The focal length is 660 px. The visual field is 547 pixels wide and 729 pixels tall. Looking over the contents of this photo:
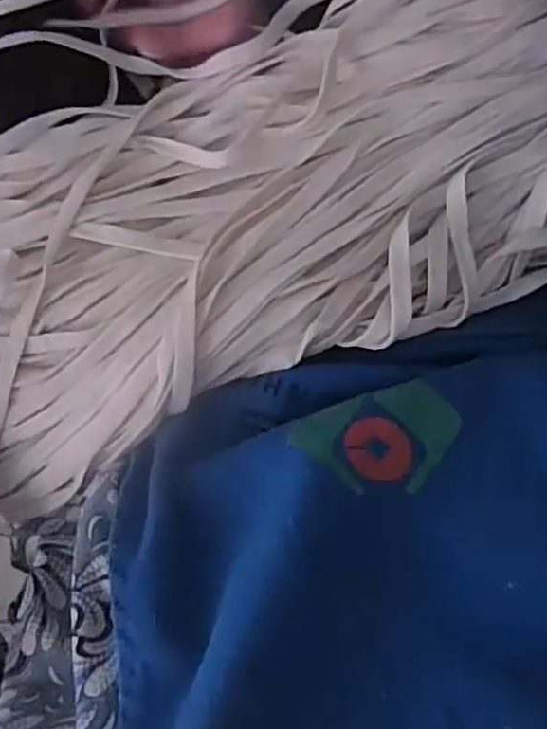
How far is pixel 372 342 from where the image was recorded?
28.2 cm

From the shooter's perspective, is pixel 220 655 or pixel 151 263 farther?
pixel 151 263

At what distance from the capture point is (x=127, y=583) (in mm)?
245

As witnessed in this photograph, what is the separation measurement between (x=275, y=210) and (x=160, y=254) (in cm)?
5.5

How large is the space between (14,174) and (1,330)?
75 millimetres

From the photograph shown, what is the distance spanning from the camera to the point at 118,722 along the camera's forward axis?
0.737 feet

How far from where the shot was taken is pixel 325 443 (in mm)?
254

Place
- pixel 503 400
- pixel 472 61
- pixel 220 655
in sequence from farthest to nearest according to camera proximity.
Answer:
pixel 472 61 > pixel 503 400 > pixel 220 655

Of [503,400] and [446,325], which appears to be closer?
[503,400]

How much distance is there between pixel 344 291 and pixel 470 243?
60 mm

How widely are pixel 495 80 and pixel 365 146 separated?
2.53 inches

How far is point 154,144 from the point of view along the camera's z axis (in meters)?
0.30

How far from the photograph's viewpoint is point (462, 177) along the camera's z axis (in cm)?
28.0

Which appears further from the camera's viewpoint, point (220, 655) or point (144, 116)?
point (144, 116)

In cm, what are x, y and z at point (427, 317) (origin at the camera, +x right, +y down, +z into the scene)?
(6.7, -2.2, 29.4)

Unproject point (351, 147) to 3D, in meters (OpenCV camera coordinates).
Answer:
(0.033, -0.095, 0.282)

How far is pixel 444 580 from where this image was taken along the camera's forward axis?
8.36 inches

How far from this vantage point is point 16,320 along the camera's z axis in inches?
11.54

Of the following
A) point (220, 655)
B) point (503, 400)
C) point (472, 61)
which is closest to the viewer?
point (220, 655)

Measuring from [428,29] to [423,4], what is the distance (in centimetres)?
1.2

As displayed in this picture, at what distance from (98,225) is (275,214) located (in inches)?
3.30

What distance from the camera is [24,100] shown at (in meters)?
0.31

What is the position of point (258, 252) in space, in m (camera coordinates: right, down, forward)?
(-0.007, -0.048, 0.279)
